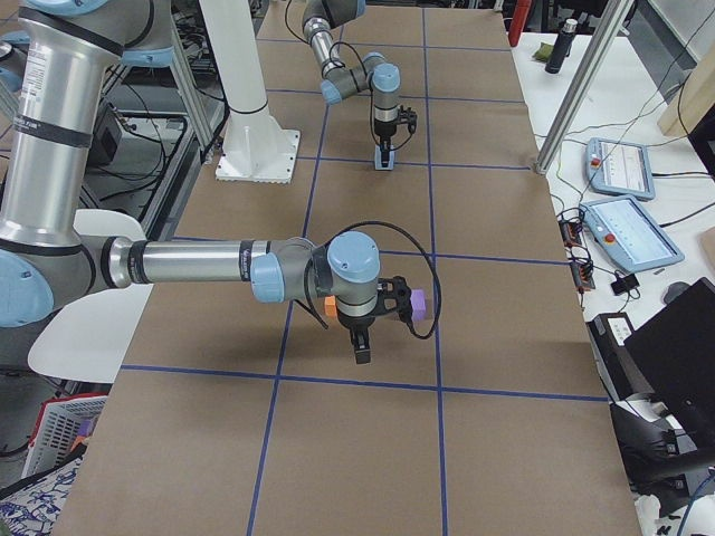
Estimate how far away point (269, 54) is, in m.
1.878
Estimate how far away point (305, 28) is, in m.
1.432
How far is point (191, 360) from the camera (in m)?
1.043
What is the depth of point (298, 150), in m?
1.493
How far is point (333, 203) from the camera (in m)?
1.351
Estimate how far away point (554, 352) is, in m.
1.058
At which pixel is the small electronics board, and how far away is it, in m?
(580, 260), 1.300 m
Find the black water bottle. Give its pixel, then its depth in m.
(562, 48), 1.912 m
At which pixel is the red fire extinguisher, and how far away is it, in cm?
(520, 17), 200.2 cm
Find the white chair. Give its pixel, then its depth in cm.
(87, 340), 149.1 cm
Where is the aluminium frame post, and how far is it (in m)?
(612, 20), 1.020 m
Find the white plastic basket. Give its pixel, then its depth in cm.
(55, 430), 160.9 cm
